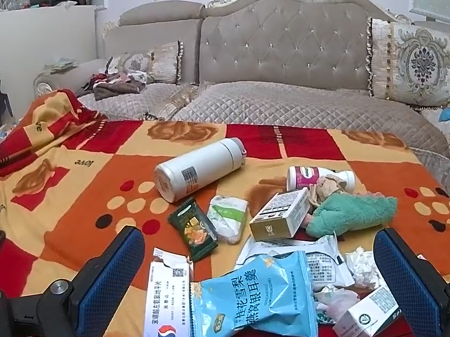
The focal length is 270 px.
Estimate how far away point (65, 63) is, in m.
1.398
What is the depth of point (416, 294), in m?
0.071
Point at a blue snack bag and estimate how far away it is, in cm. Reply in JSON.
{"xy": [259, 299], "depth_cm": 22.4}
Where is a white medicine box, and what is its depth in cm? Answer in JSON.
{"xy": [170, 303], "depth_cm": 23.4}
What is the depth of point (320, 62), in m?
1.597
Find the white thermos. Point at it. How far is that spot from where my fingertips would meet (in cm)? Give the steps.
Where the fingertips would meet: at (258, 226), depth ≈ 13.1 cm
White thermos: at (199, 170), depth ≈ 42.4 cm
Ahead = object depth - fingertip depth = 42.4 - 13.1 = 29.3 cm
Right of the fingertips ≈ -9.4 cm
Down from the fingertips ≈ -1.1 cm
Straight-line distance = √(ahead² + right² + down²) = √(29.3² + (-9.4)² + (-1.1)²) = 30.8 cm
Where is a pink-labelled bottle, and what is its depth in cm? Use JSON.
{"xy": [318, 172], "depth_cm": 42.5}
